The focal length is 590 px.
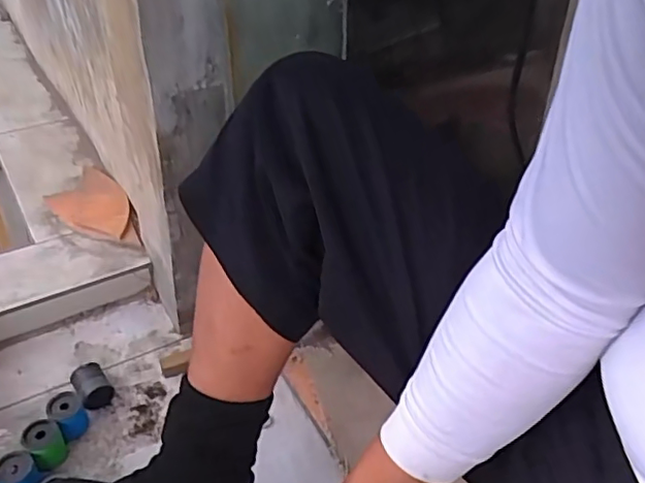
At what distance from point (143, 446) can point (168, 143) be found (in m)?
0.398

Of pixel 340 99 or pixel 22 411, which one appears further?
pixel 22 411

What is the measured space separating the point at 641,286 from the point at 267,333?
0.330 meters

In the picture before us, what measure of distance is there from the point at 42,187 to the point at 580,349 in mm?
1030

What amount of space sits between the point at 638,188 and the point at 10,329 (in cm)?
88.1

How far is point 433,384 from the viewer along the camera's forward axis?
463mm

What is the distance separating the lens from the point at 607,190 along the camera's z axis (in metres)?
0.315

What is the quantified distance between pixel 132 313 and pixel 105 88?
0.368 metres

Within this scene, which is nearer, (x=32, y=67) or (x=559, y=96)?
(x=559, y=96)

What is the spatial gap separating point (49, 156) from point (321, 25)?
29.48 inches

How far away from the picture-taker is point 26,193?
1.102 metres

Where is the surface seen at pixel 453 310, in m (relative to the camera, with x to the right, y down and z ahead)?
(0.101, 0.053, 0.455)

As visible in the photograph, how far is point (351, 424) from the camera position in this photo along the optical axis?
82.7 cm

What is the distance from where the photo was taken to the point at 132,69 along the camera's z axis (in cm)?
69.6

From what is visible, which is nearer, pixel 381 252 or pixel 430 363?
pixel 430 363

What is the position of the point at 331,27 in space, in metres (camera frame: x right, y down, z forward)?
(0.011, -0.250, 0.689)

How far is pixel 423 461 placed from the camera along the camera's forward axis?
473mm

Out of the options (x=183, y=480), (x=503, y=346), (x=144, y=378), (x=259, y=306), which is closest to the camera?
(x=503, y=346)

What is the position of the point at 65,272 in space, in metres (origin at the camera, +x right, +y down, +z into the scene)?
(-0.408, 0.050, 0.938)

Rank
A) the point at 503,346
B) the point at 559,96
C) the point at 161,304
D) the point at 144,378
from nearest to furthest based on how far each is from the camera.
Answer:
the point at 559,96 < the point at 503,346 < the point at 144,378 < the point at 161,304

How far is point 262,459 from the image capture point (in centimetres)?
77.0

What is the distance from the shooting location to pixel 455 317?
0.451 m

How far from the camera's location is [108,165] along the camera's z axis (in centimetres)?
112.9
